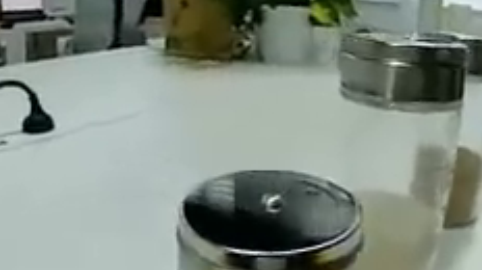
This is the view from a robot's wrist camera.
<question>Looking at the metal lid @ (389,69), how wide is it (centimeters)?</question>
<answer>2.8 centimetres</answer>
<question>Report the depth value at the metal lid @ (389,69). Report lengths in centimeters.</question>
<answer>16.2 centimetres</answer>
